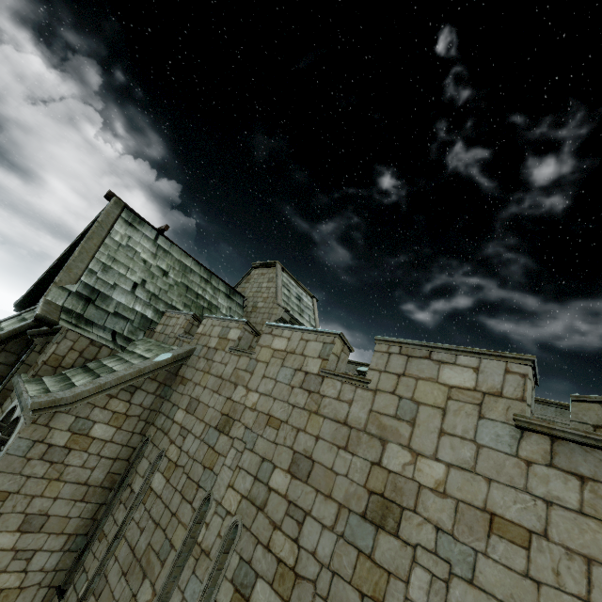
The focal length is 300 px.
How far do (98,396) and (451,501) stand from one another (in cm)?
787

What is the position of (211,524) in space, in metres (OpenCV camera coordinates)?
(-1.68, 4.17, 5.62)

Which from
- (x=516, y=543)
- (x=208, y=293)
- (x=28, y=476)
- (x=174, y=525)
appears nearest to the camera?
(x=516, y=543)

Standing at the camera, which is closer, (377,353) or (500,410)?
(500,410)

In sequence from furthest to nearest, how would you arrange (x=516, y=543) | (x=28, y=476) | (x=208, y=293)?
(x=208, y=293) > (x=28, y=476) > (x=516, y=543)

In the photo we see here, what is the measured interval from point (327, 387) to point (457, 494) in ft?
8.41

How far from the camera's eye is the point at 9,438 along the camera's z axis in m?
6.82

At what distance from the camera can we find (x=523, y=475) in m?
3.50

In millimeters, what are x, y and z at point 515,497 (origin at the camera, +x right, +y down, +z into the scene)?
(2459, 2244, 3443)

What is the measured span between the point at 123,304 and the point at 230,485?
906 centimetres

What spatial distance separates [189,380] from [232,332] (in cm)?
183

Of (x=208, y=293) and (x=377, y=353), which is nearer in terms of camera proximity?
(x=377, y=353)

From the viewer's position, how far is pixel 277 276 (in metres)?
18.2

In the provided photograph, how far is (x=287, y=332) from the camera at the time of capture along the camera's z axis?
7.22 metres

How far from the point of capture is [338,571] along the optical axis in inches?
160

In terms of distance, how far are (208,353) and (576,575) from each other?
26.3 feet

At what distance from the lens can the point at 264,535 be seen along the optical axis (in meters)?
4.91

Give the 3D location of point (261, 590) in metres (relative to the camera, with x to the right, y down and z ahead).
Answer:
(-0.58, 4.32, 4.49)

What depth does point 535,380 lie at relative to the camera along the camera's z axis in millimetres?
4309

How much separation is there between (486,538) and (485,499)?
1.24 ft

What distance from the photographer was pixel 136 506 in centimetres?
704

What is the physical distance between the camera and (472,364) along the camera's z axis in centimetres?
445
